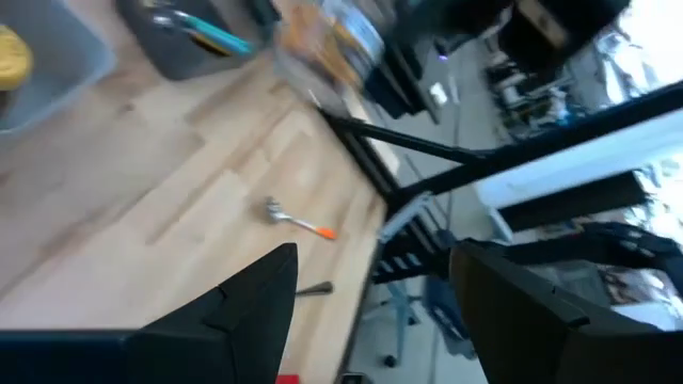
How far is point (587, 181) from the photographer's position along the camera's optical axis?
12.718 ft

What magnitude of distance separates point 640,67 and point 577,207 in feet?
6.46

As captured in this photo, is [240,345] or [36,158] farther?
[36,158]

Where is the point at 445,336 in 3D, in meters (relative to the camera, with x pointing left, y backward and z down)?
(-0.511, -1.742, 0.716)

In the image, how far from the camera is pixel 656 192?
3869 mm

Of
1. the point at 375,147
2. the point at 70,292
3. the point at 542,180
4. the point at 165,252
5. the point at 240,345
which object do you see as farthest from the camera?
the point at 542,180

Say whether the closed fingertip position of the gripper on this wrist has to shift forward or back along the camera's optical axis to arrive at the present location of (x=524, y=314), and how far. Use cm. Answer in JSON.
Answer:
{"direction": "back", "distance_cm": 4.0}

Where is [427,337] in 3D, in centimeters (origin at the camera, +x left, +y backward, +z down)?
(-57.4, -238.2, 98.5)

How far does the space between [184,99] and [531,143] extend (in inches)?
22.81

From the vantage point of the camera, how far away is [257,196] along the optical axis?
1.649ft

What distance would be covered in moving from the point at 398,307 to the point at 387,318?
0.441 ft

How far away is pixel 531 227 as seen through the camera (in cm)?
407.8

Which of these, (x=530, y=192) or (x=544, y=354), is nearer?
(x=544, y=354)

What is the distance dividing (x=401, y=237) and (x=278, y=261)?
77.9 centimetres

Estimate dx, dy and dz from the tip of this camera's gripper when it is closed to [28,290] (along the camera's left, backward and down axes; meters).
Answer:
(0.265, -0.166, 0.058)

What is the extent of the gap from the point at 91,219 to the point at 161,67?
0.21 metres

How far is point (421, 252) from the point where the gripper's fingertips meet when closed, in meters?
0.78

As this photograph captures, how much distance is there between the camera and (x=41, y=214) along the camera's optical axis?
29.8cm

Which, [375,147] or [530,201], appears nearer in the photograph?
[375,147]

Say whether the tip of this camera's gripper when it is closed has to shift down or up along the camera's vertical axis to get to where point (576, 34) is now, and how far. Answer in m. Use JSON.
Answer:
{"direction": "up", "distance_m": 0.103}

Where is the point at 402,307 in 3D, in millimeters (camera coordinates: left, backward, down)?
(-339, -2006, 654)

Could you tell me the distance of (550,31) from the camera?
18.2cm

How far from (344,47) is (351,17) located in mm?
12

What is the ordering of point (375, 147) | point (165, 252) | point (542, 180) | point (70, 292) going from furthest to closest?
1. point (542, 180)
2. point (375, 147)
3. point (165, 252)
4. point (70, 292)

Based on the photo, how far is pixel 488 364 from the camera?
8.5 centimetres

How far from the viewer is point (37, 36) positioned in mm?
312

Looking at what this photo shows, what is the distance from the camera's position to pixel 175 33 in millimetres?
398
